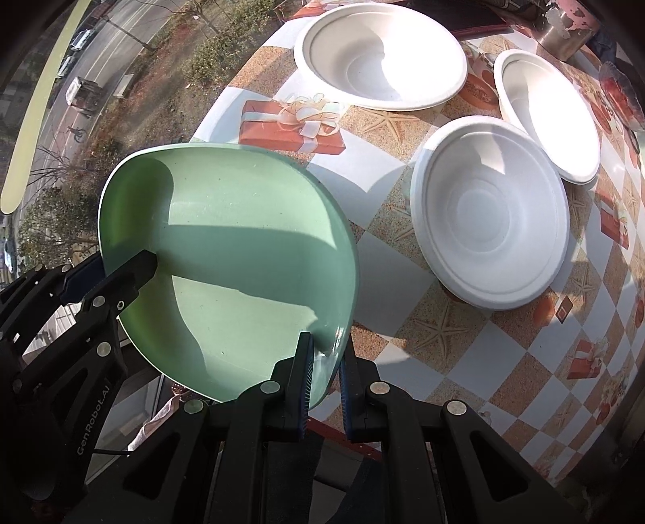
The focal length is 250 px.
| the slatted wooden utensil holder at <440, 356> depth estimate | Slatted wooden utensil holder not found |
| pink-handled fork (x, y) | Can't see any pink-handled fork |
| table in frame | Yes |
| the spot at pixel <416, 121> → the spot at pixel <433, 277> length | 0.112 meters |
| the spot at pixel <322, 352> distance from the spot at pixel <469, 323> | 0.114 meters |
